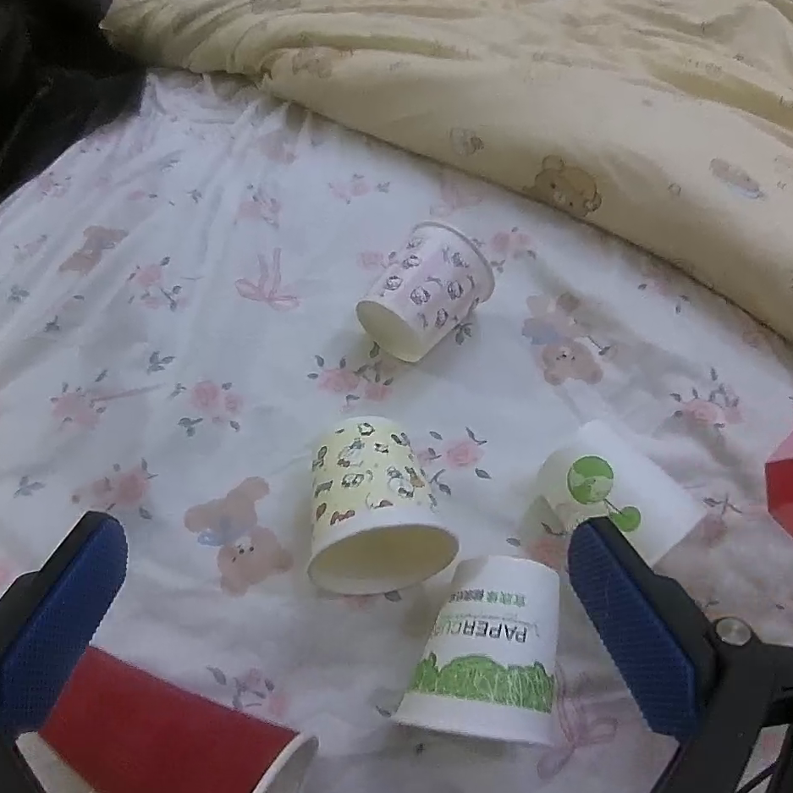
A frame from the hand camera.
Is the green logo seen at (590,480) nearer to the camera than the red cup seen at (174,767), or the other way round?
The red cup sits closer.
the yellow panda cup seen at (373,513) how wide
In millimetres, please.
Somewhere near 57 millimetres.
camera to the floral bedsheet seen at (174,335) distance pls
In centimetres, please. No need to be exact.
It's about 35 centimetres away.
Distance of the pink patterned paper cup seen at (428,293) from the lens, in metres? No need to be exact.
Looks like 0.30 metres.
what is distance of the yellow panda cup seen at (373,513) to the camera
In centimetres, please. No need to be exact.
The camera is 21 centimetres from the yellow panda cup seen at (373,513).
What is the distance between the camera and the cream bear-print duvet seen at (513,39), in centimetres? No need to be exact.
Somewhere near 50 centimetres.
